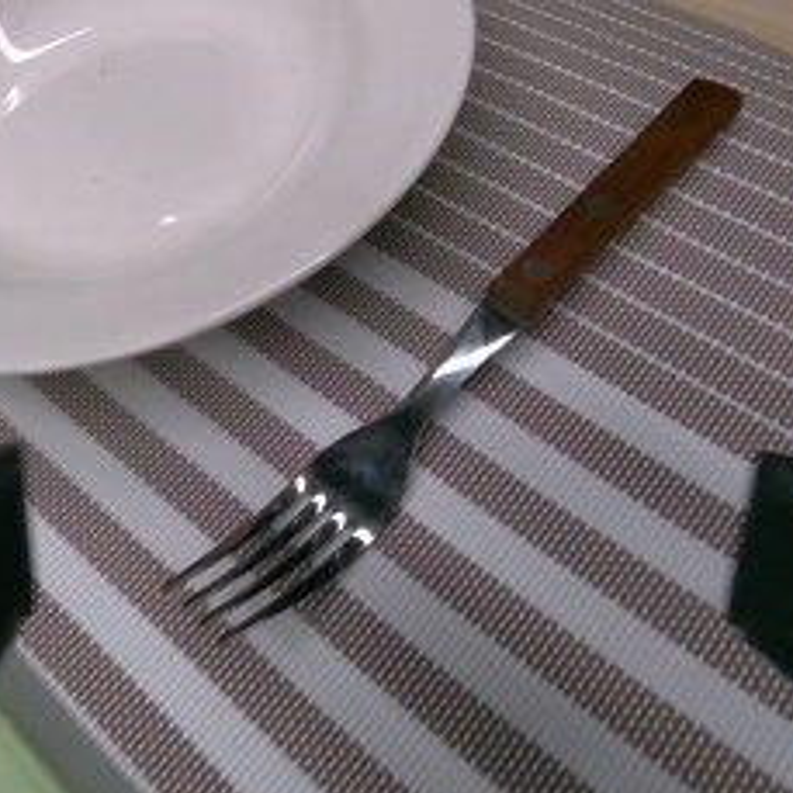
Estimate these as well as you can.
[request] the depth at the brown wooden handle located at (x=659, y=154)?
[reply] 8 in
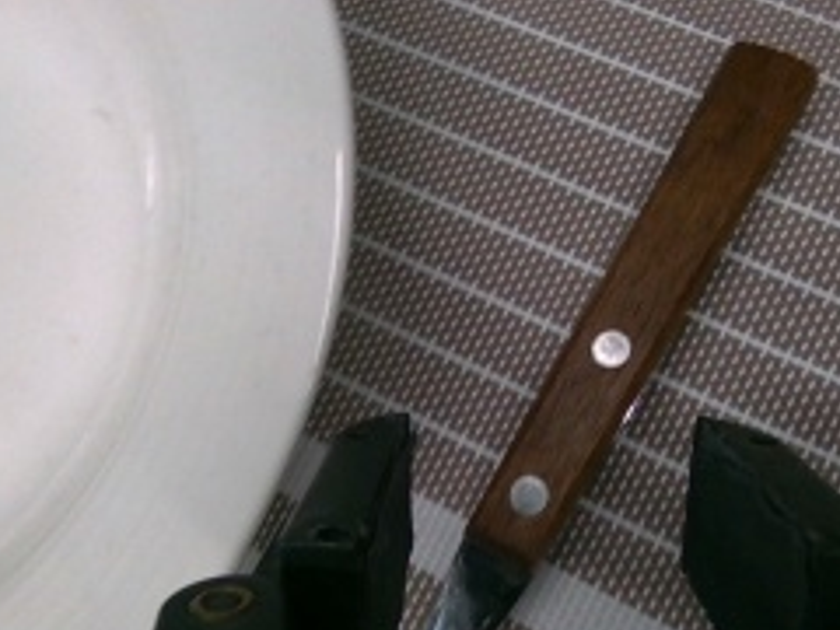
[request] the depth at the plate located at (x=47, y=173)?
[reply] 6 in
